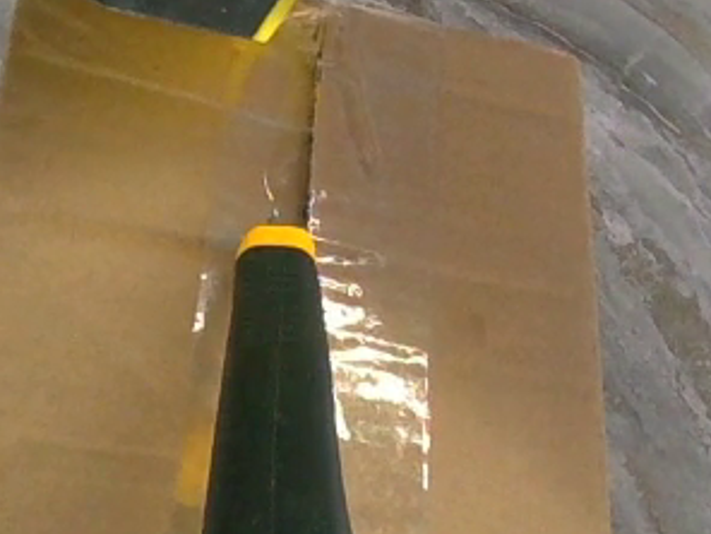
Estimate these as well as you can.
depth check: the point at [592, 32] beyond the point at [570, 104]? yes
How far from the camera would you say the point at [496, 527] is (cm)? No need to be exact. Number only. 18
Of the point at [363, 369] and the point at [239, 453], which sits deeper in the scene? point at [363, 369]
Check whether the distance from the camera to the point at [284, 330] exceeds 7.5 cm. yes
